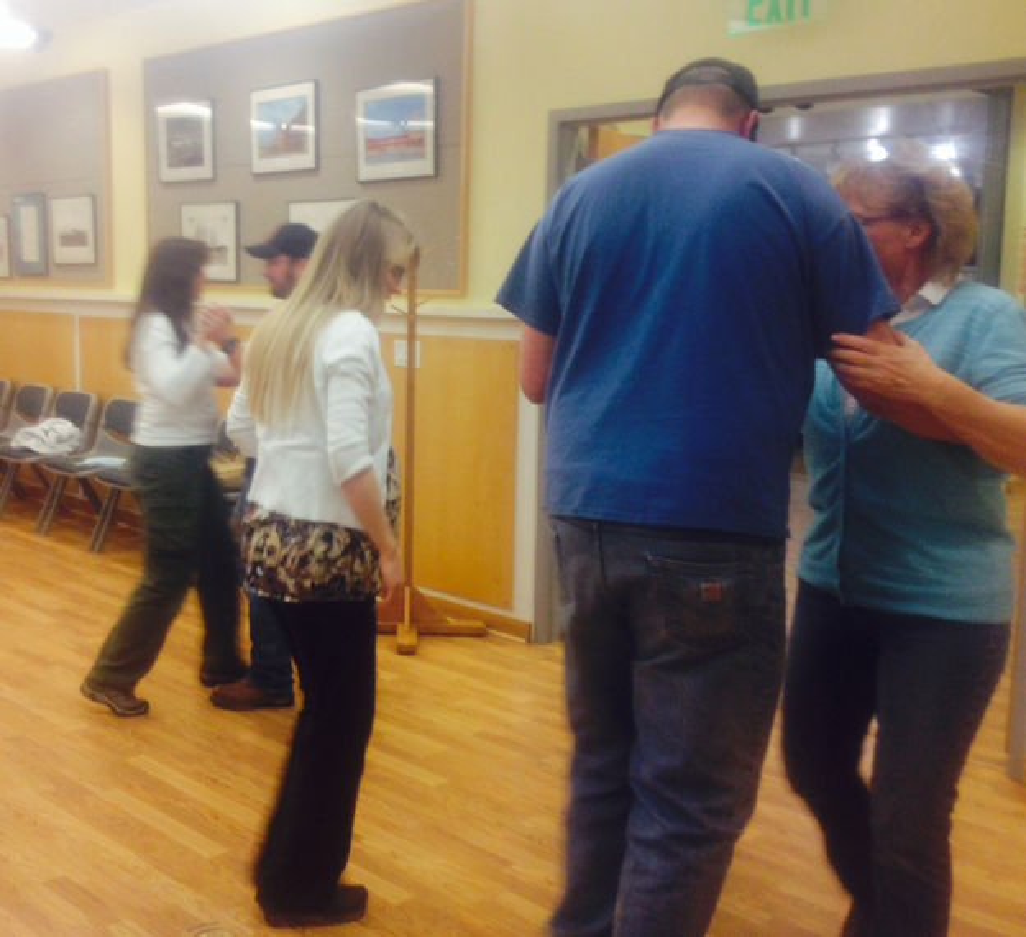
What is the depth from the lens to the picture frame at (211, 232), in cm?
540.2
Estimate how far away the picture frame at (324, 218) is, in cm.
490.2
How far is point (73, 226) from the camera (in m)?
6.281
